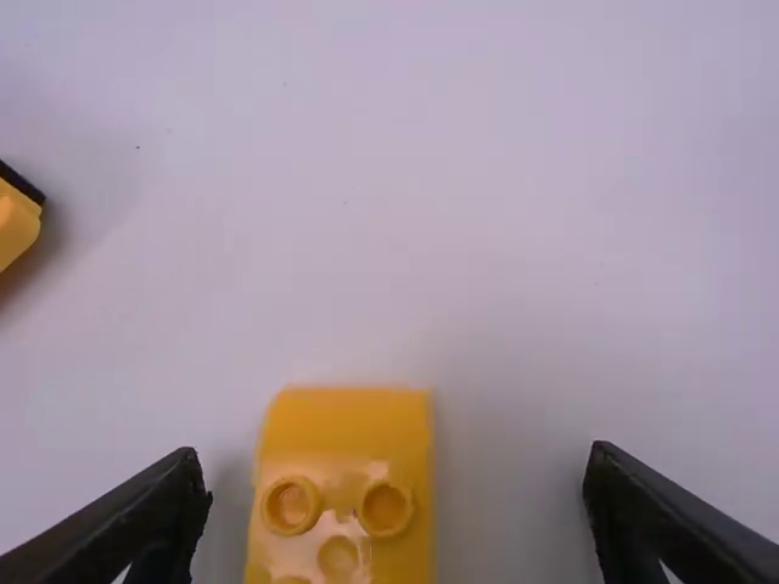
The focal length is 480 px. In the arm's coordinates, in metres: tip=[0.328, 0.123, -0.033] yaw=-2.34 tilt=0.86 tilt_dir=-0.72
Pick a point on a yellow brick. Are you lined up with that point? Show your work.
Yellow brick: pixel (349, 426)
Spot straight below the gripper: (394, 472)
Offset right in the image ≈ -0.007 m
Offset up in the image ≈ 0.007 m
Image right, in the arm's axes = (cos(yaw), sin(yaw)) = (cos(-2.34), sin(-2.34)) = (-0.696, -0.718)
Image up, in the arm's axes = (-sin(yaw), cos(yaw)) = (0.718, -0.696)
Move = offset right × image right + offset up × image up = -0.007 × (-0.696, -0.718) + 0.007 × (0.718, -0.696) = (0.010, 0.000) m
New position = tip + move = (0.328, 0.123) + (0.010, 0.000) = (0.338, 0.123) m
Length of the move = √(0.010² + 0.000²) = 0.010 m
Lined up (within 0.02 m)? 0.010 < 0.02, so yes
